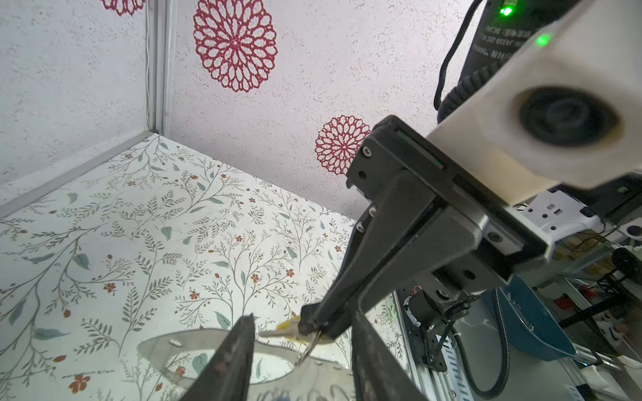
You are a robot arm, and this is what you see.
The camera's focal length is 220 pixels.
- I'm trying to figure out how much farther back pixel (132,286) is than pixel (242,364). Any idea? Report lengths in centimeters. A rough figure will do. Number only.
= 26
- I'd like the distance from the camera to pixel (243,109). Report lengths in centimeters. A rough figure will do. Number only.
= 64
- Where along the depth axis is pixel (123,388), counting from the camera? Report lengths in centimeters. A rough figure will do. Number only.
= 26
- Is pixel (54,309) more remote from the camera than pixel (98,141)? Answer yes or no.
= no
- 20 centimeters: is pixel (204,300) farther than that from the camera? Answer yes or no.
= yes
- How distant is pixel (243,109) from pixel (98,141)? Report lengths in centimeters. A rough figure will do. Number only.
= 34
